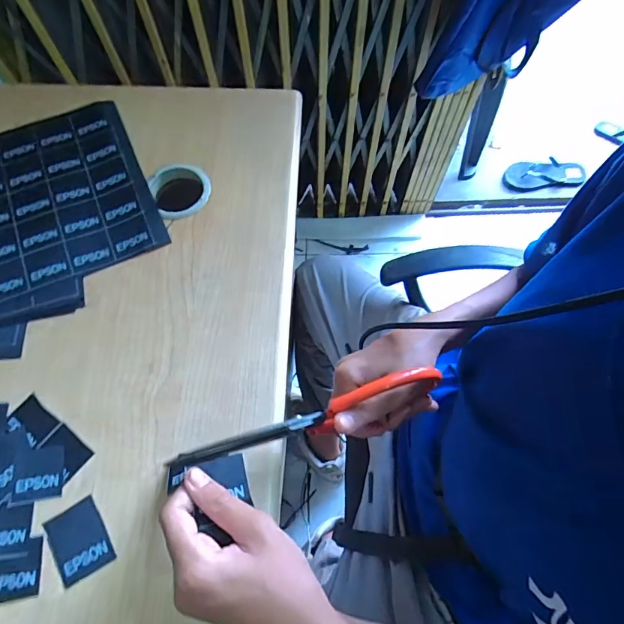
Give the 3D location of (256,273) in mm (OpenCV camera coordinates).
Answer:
(-54, -37, 403)

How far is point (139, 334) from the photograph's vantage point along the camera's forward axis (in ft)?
1.241

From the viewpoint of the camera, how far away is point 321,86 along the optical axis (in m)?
0.884

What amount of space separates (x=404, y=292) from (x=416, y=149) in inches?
21.29

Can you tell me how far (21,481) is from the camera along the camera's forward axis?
33.0 centimetres

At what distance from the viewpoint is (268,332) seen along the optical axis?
1.265 ft

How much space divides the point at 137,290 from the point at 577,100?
6.063ft

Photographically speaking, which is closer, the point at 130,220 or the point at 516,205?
the point at 130,220

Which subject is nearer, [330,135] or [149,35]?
[149,35]

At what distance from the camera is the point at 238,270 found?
40.2 cm

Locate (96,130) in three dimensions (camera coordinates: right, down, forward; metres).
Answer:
(-0.236, -0.199, 0.458)

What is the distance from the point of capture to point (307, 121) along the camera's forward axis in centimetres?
95.6

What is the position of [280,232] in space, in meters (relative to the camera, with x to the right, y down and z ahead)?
(-0.031, -0.078, 0.410)

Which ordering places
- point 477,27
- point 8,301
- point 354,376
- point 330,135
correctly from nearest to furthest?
point 354,376
point 8,301
point 477,27
point 330,135

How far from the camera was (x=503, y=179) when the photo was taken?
1315 mm

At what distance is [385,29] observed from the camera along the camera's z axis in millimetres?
744

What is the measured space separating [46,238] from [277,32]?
1.943 ft

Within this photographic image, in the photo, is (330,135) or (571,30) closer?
(330,135)

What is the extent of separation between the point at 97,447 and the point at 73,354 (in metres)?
0.086

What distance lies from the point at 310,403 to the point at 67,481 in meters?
0.632

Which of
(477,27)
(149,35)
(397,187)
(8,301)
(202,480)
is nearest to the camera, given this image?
(202,480)

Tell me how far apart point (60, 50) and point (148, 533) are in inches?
36.13

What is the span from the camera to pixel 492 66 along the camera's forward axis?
0.740m
